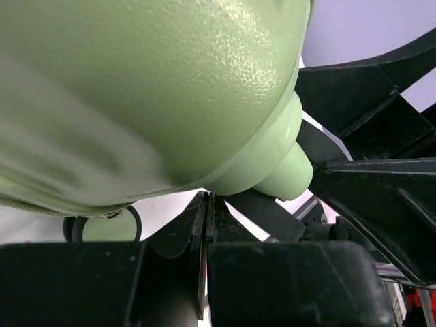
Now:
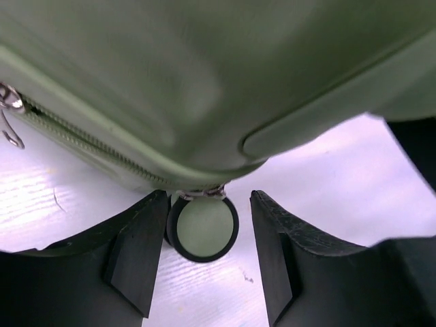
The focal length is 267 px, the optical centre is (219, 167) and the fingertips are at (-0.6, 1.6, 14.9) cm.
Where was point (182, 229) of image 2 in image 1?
[89, 229]
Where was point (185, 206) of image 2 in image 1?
[87, 220]
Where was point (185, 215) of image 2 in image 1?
[91, 224]
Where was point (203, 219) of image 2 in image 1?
[110, 224]
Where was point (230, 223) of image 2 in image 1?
[135, 224]
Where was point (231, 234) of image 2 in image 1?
[137, 231]
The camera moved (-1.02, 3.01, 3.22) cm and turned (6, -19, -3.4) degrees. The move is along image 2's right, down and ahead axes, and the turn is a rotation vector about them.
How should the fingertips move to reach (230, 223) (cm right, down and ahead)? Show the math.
Same point in image 1: (135, 224)
Lens distortion: small
Without the rotation = (135, 224) rotated by (-6, 19, 3.4) degrees = (221, 248)
Parallax in y = 248 - 223 = 25 px
Pixels from centre = 248 - 167 = 81 px
Depth = (focal length · move down - pixels from centre · move ahead) / parallax = (267 · 3.01 - 81 · 3.22) / 25 = (803.67 - 260.82) / 25 = 542.85 / 25 = 21.7 cm
Right of the camera = (x - centre x) · depth / focal length = (230 - 219) · 21.7 / 267 = 0.9 cm
Down from the camera = (y - centre y) · depth / focal length = (223 - 167) · 21.7 / 267 = 4.6 cm
Offset = (right, down, depth) - fingertips = (0.9, 4.6, 21.7) - (-0.6, 1.6, 14.9) = (1.5, 3.0, 6.8) cm
Is that point where the fingertips would close? no
